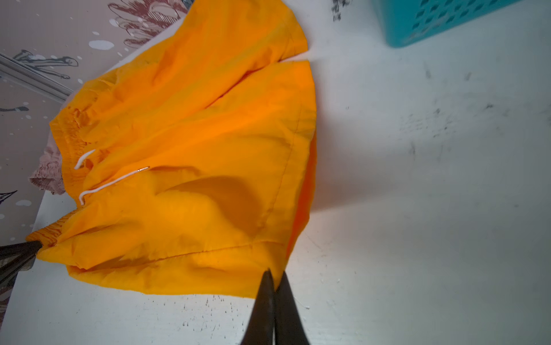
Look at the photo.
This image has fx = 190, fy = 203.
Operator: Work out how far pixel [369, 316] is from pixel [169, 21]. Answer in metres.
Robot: 0.681
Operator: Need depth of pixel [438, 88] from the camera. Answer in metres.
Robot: 0.191
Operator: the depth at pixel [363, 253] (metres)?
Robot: 0.180
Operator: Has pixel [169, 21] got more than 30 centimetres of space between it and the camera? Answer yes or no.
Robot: Yes.
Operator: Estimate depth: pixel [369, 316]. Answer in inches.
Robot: 6.5
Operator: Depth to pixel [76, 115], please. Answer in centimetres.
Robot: 38.3
